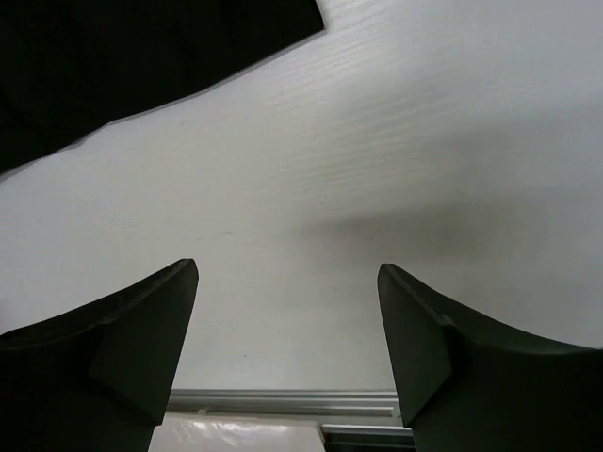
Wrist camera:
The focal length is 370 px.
Where along the depth axis is pixel (429, 397), counting from the camera? No need to be exact. Tell me briefly.
Answer: 9cm.
From the camera, how far is pixel (562, 275)? No need to be exact. Tell me briefly.
Answer: Close to 22cm.
which one is more distant pixel (187, 293) or pixel (259, 191)
Tell me briefly.
Answer: Pixel (259, 191), I'd say.
Estimate how far from the lens pixel (113, 71) is. No need to be exact. Tell me briefly.
Answer: Somewhere near 24cm.
What's the distance between pixel (148, 419) and pixel (562, 275)? No need to be exact. Tell me briefly.
Answer: Straight line: 23cm.
